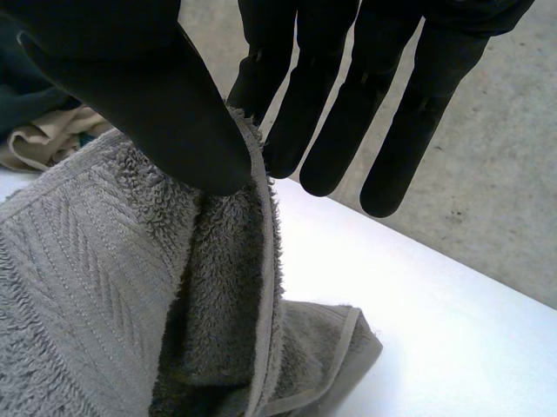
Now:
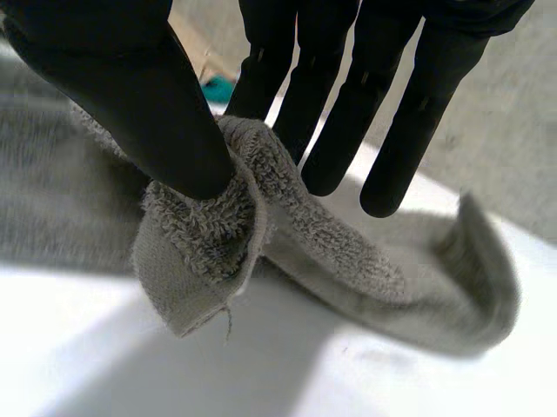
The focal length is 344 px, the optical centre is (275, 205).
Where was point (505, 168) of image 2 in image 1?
[519, 242]
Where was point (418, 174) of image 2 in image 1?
[428, 249]
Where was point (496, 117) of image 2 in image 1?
[500, 191]
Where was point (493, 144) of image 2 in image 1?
[502, 218]
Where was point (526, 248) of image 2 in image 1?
[551, 334]
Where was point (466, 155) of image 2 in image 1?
[476, 230]
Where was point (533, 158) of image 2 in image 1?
[548, 231]
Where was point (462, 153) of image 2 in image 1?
[471, 227]
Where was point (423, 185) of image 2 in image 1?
[431, 263]
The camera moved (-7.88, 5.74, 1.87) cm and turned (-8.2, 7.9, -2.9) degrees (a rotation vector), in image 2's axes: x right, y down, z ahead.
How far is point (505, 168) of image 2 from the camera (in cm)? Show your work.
Same point in image 1: (519, 242)
Lens distortion: small
Corrected for the turn = (519, 242) rotated by (8.2, -7.9, 2.9) degrees = (452, 202)
Shift in x = 452 - 505 = -53 px
Pixels from centre = 452 - 275 = 177 px
Depth = (focal length * move right - pixels from centre * move ahead) / shift = (344 * (-7.88) - 177 * 1.87) / (-53) = (-2710.72 - 330.99) / (-53) = -3041.71 / (-53) = 57.4 cm
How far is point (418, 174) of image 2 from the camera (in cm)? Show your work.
Same point in image 1: (428, 249)
Lens distortion: small
Corrected for the turn = (428, 249) rotated by (8.2, -7.9, 2.9) degrees = (372, 205)
Shift in x = 372 - 418 = -46 px
Pixels from centre = 372 - 275 = 97 px
Depth = (focal length * move right - pixels from centre * move ahead) / shift = (344 * (-7.88) - 97 * 1.87) / (-46) = (-2710.72 - 181.39) / (-46) = -2892.11 / (-46) = 62.9 cm
